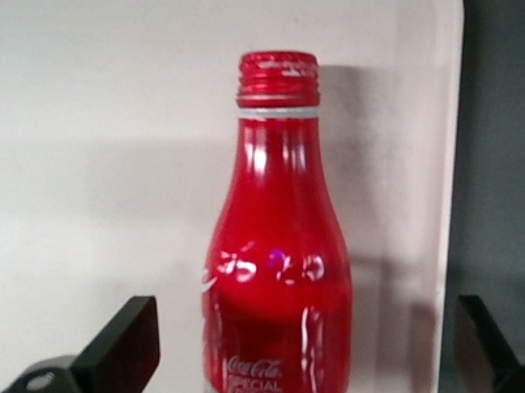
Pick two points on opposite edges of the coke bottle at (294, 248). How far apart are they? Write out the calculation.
Physical size ≈ 4.6 cm
Opposite edges: (209, 248), (345, 248)
Size in pixels = 345 - 209 = 136 px
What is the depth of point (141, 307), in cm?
13.1
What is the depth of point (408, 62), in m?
0.193
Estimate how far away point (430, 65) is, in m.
0.191
